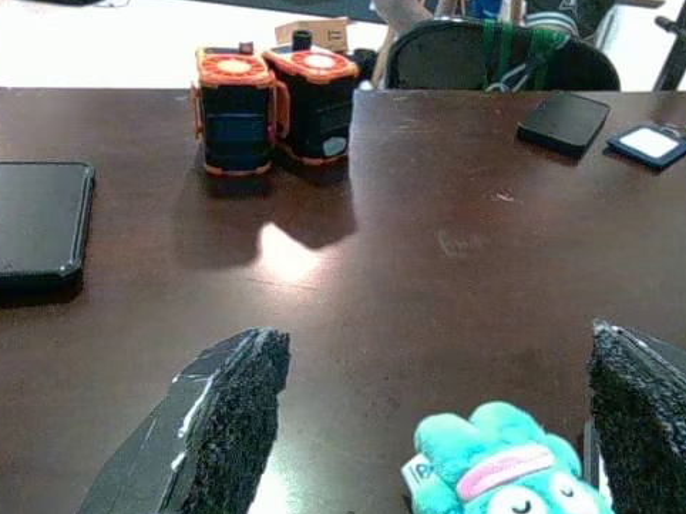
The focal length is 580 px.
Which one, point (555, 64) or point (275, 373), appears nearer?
point (275, 373)

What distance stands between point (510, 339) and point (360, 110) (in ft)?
1.25

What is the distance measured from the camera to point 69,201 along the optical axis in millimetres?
422

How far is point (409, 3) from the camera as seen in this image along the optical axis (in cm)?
125.5

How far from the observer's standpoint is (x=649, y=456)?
81 millimetres

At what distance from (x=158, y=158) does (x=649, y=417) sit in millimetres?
498

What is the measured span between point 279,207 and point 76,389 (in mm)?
218

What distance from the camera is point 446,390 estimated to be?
1.063 feet

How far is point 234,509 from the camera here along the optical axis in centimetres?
8.6

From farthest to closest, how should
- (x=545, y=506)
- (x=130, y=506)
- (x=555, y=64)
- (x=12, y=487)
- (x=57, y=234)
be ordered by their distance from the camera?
1. (x=555, y=64)
2. (x=57, y=234)
3. (x=12, y=487)
4. (x=545, y=506)
5. (x=130, y=506)

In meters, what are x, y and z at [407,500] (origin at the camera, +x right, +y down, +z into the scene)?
(0.031, 0.113, 0.265)

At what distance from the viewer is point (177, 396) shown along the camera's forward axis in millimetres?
86

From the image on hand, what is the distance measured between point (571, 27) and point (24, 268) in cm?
134.0

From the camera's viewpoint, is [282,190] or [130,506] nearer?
[130,506]

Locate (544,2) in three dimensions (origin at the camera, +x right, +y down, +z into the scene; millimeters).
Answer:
(477, -601, 1355)

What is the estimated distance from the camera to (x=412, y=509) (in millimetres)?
261

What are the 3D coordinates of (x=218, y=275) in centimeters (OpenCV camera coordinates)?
(-8.2, 1.2, 39.4)

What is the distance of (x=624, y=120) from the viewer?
726 mm

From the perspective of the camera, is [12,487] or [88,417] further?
[88,417]

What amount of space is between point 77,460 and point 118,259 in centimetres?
15.9

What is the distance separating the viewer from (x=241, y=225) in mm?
445

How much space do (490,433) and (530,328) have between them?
13.1 cm

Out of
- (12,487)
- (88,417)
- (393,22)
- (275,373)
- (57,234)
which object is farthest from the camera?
(393,22)
